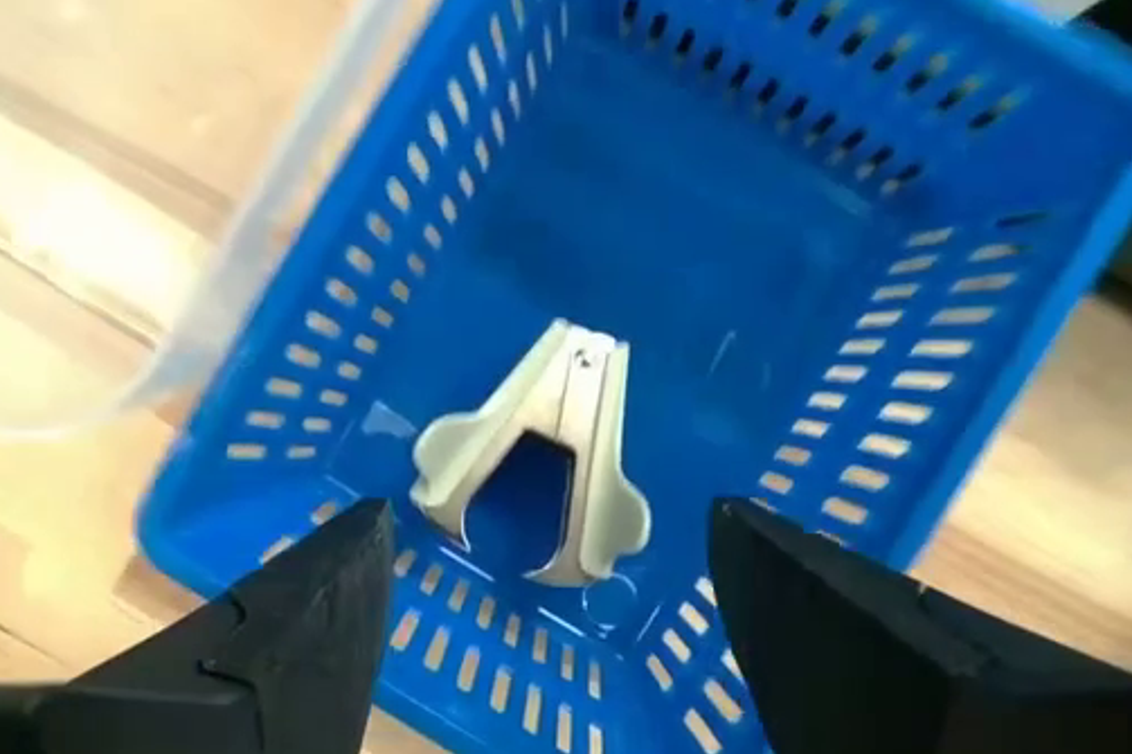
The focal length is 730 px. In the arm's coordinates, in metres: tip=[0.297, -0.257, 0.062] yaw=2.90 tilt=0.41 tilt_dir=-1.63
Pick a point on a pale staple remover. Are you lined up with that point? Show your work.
Pale staple remover: at (590, 422)
Spot straight below the gripper: (559, 496)
Error right in the picture: about 0.006 m
Error up in the picture: about 0.016 m
Picture right, in the arm's axes = (cos(yaw), sin(yaw)) = (cos(2.90), sin(2.90)) = (-0.971, 0.239)
Picture up, in the arm's axes = (-sin(yaw), cos(yaw)) = (-0.239, -0.971)
Move = error right * picture right + error up * picture up = 0.006 * (-0.971, 0.239) + 0.016 * (-0.239, -0.971) = (-0.010, -0.014) m
Target = tip + move = (0.297, -0.257) + (-0.010, -0.014) = (0.287, -0.271) m
Distance to move = sqrt((-0.010)^2 + (-0.014)^2) = 0.017 m
Lined up (within 0.02 m)? 0.017 < 0.02, so yes
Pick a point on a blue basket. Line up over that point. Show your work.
Blue basket: at (930, 331)
Spot straight below the gripper: (559, 496)
Error right in the picture: about 0.071 m
Error up in the picture: about 0.033 m
Picture right, in the arm's axes = (cos(yaw), sin(yaw)) = (cos(2.90), sin(2.90)) = (-0.971, 0.239)
Picture up, in the arm's axes = (-sin(yaw), cos(yaw)) = (-0.239, -0.971)
Move = error right * picture right + error up * picture up = 0.071 * (-0.971, 0.239) + 0.033 * (-0.239, -0.971) = (-0.077, -0.015) m
Target = tip + move = (0.297, -0.257) + (-0.077, -0.015) = (0.220, -0.272) m
Distance to move = sqrt((-0.077)^2 + (-0.015)^2) = 0.078 m
Already lined up (within 0.02 m)? 0.078 >= 0.02, so no
